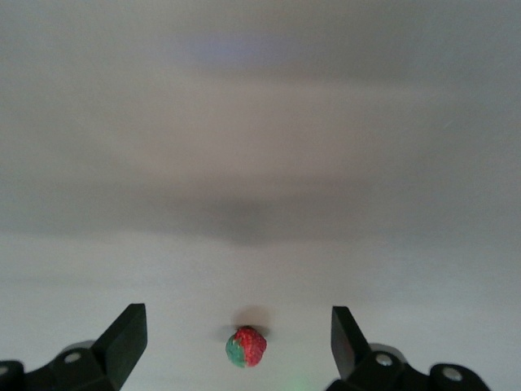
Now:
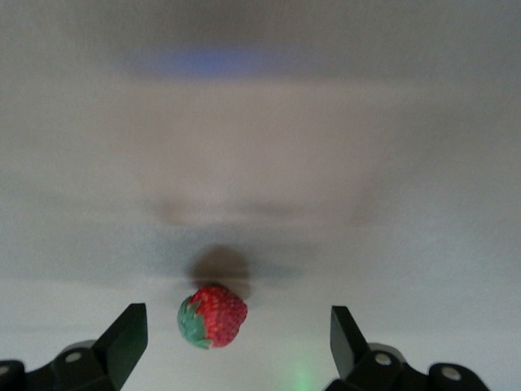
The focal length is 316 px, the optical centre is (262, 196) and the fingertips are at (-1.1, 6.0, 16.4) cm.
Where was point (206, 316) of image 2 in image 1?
[245, 347]
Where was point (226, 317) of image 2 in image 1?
[256, 348]
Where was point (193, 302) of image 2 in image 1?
[236, 338]
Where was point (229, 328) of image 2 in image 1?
[257, 354]
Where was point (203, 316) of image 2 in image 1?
[243, 347]
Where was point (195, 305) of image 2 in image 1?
[238, 340]
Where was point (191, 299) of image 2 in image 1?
[235, 337]
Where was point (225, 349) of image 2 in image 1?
[254, 367]
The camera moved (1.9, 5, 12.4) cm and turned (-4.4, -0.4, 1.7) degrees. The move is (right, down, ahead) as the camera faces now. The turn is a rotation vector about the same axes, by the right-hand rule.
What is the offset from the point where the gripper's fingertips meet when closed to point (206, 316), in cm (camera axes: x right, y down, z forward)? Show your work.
Same point in image 1: (245, 347)
Lens distortion: small
Corrected for the turn = (245, 347) rotated by (4.4, 0.4, -1.7) degrees = (252, 319)
Shift in x = 252 - 206 = 46 px
Pixels from centre = 252 - 262 = -10 px
Depth = (focal length · move right - pixels from centre · move ahead) / shift = (316 · 1.9 - (-10) · 12.4) / 46 = (600.4 - (-124)) / 46 = 724.4 / 46 = 15.7 cm
Right of the camera = (x - centre x) · depth / focal length = (206 - 262) · 15.7 / 316 = -2.8 cm
Down from the camera = (y - centre y) · depth / focal length = (316 - 196) · 15.7 / 316 = 6.0 cm
Offset = (right, down, depth) - fingertips = (-2.8, 6.0, 15.7) - (-1.1, 6.0, 16.4) = (-1.7, 0.0, -0.7) cm
If I closed now, would that point be between the fingertips? yes
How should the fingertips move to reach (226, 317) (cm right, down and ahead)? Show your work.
Same point in image 1: (256, 348)
Lens distortion: small
Corrected for the turn = (256, 348) rotated by (4.4, 0.4, -1.7) degrees = (262, 319)
Shift in x = 262 - 226 = 36 px
Pixels from centre = 262 - 262 = 0 px
Depth = (focal length · move right - pixels from centre · move ahead) / shift = (316 · 1.9 - 0 · 12.4) / 36 = (600.4 - 0) / 36 = 600.4 / 36 = 16.7 cm
Right of the camera = (x - centre x) · depth / focal length = (226 - 262) · 16.7 / 316 = -1.9 cm
Down from the camera = (y - centre y) · depth / focal length = (317 - 196) · 16.7 / 316 = 6.4 cm
Offset = (right, down, depth) - fingertips = (-1.9, 6.4, 16.7) - (-1.1, 6.0, 16.4) = (-0.8, 0.4, 0.3) cm
If I closed now, would that point be between the fingertips? yes
